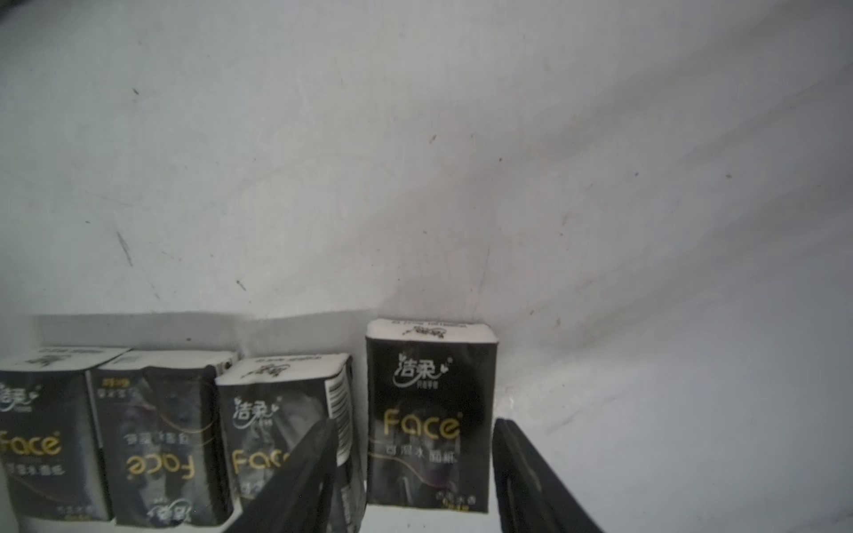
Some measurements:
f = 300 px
Q: Determine the left-right offset of the end packet near (432, 407) from the fingertips. Use centimeters.
A: Right: 0.5 cm
Q: Suppose you drive the end effector forward by 2 cm. Would you still come up short of the end packet near (432, 407)?
[A] Yes
[B] No
A: B
